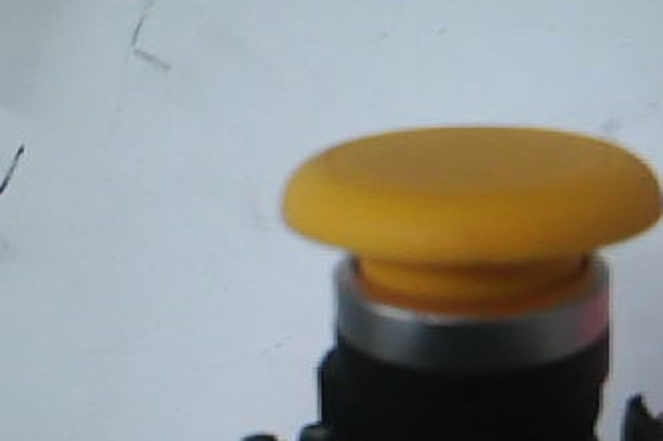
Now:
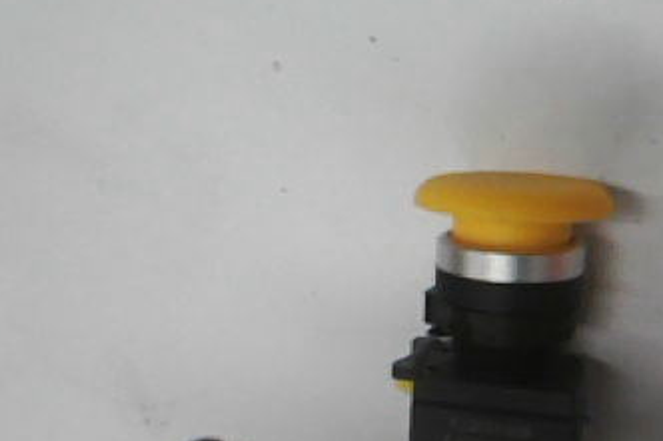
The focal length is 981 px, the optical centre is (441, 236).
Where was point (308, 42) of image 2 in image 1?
[403, 26]
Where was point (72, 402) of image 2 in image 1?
[212, 207]
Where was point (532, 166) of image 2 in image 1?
[514, 121]
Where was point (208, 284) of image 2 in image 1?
[311, 153]
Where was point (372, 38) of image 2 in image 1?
[440, 31]
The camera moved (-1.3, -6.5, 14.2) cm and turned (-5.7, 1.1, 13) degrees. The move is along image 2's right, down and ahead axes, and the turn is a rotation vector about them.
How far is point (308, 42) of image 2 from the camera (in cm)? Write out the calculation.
Match in image 1: (403, 26)
Lens distortion: small
With the camera's turn undone = (403, 26) rotated by (5.7, -1.1, -13) degrees = (324, -62)
Parallax in y = -62 − 42 = -104 px
Pixels from centre = -62 − 236 = -298 px
Depth = (focal length × move down − pixels from centre × move ahead) ÷ parallax = (981 × (-6.5) − (-298) × 14.2) ÷ (-104) = (-6376.5 − (-4231.6)) ÷ (-104) = -2144.9 ÷ (-104) = 20.6 cm
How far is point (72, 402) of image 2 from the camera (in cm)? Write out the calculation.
Match in image 1: (212, 207)
Lens distortion: small
With the camera's turn undone = (212, 207) rotated by (5.7, -1.1, -13) degrees = (179, 164)
Parallax in y = 164 − 402 = -238 px
Pixels from centre = 164 − 236 = -72 px
Depth = (focal length × move down − pixels from centre × move ahead) ÷ parallax = (981 × (-6.5) − (-72) × 14.2) ÷ (-238) = (-6376.5 − (-1022.4)) ÷ (-238) = -5354.1 ÷ (-238) = 22.5 cm
